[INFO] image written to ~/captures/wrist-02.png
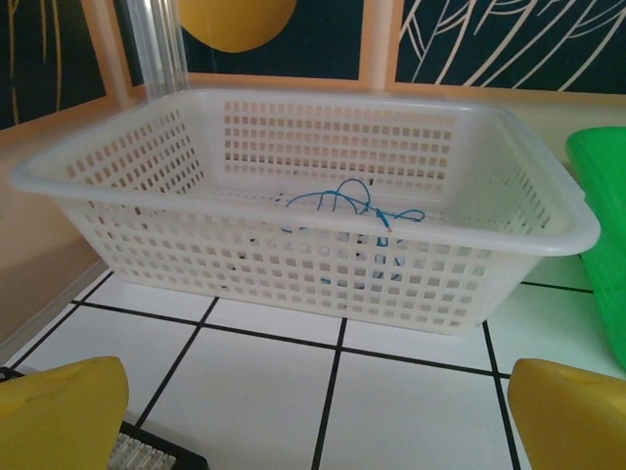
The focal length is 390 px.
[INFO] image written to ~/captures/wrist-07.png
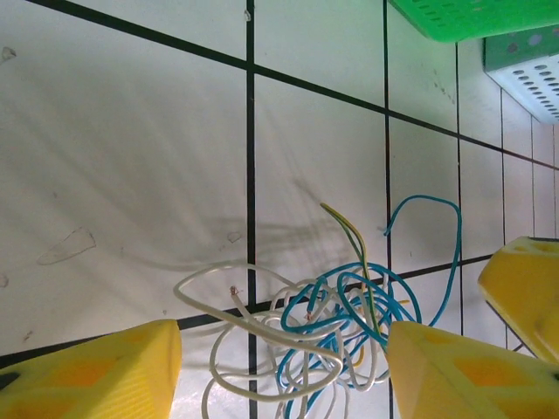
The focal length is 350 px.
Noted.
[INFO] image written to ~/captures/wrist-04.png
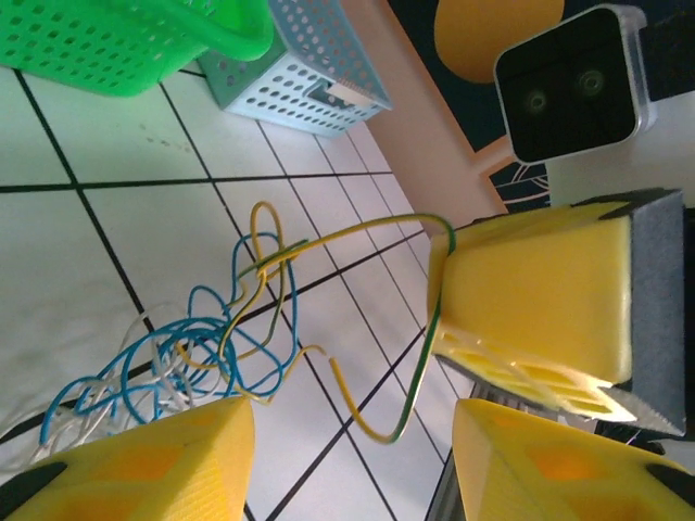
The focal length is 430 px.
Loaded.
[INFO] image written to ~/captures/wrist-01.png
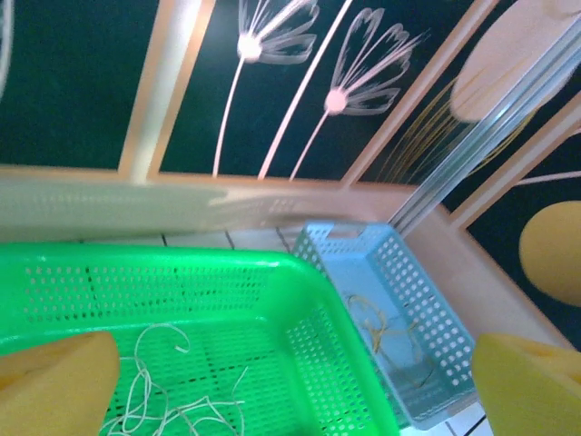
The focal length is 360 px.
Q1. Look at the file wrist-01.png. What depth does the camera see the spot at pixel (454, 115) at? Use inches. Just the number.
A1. 24

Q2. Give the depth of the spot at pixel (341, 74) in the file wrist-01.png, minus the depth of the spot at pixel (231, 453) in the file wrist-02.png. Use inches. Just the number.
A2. 9

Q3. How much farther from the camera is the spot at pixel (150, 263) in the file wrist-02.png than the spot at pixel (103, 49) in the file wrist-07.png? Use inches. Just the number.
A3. 7

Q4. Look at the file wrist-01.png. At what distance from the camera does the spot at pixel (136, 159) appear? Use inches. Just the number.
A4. 15

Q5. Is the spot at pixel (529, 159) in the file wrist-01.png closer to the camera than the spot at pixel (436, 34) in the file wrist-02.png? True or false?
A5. false

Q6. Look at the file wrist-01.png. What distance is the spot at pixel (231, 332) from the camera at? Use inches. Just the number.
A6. 17

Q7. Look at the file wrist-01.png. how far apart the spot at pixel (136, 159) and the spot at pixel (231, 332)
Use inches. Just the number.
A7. 9

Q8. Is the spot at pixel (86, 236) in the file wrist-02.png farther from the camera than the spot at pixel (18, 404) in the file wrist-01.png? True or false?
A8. true

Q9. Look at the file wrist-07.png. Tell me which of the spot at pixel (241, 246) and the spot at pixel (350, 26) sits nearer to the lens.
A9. spot at pixel (241, 246)

